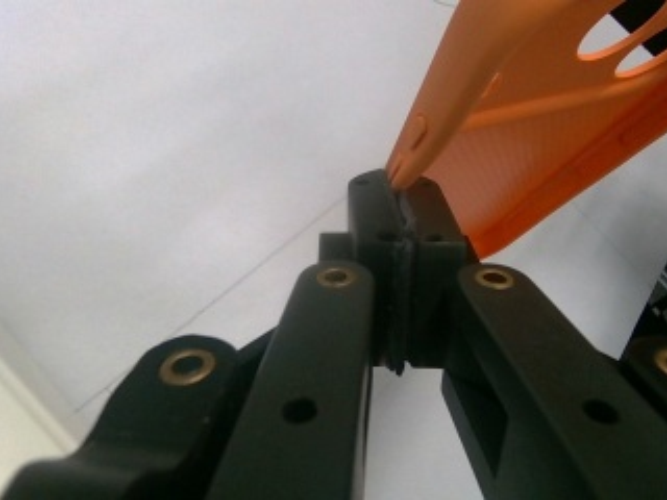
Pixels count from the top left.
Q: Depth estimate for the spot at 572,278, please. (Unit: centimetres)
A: 30.5 centimetres
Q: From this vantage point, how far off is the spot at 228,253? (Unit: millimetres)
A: 236 millimetres
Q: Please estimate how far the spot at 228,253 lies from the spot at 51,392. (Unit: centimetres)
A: 9.6 centimetres
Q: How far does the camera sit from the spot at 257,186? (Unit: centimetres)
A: 25.6 centimetres
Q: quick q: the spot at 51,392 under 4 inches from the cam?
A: No
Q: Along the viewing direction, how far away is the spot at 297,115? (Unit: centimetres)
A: 28.2 centimetres
